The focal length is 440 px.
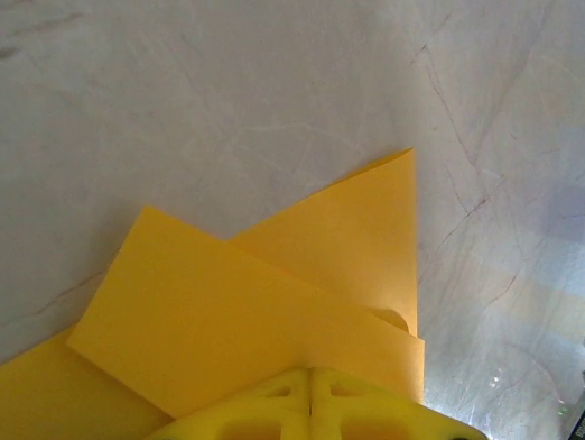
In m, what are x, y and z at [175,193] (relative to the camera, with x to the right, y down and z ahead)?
(-0.016, -0.004, 0.063)

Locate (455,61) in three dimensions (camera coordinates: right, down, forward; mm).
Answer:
(38, -37, 103)

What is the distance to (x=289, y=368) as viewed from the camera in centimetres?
8.5

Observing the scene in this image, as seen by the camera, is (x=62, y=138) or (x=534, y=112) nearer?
(x=62, y=138)

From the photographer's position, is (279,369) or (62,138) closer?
(62,138)

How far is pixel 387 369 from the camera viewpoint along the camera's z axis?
10.7 cm

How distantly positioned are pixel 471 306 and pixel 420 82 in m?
0.084

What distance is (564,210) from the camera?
193 mm

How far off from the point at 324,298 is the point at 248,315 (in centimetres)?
1.8

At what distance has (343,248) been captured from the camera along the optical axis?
89 mm

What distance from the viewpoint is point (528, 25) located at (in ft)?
0.408

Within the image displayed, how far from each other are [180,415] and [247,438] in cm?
1.1

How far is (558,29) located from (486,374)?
0.424ft

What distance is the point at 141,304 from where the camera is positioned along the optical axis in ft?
0.204

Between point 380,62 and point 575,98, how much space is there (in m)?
0.125

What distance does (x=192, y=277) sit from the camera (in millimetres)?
66

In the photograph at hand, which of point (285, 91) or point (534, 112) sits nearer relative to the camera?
point (285, 91)

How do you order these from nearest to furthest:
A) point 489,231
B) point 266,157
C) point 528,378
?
1. point 266,157
2. point 489,231
3. point 528,378

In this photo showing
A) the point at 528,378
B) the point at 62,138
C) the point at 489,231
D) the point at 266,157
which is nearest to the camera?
the point at 62,138

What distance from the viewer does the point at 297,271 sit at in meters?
0.081

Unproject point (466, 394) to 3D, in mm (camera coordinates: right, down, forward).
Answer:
(67, 67, 164)

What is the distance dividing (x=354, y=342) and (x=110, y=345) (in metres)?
0.054

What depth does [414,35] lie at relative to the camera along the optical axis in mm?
90
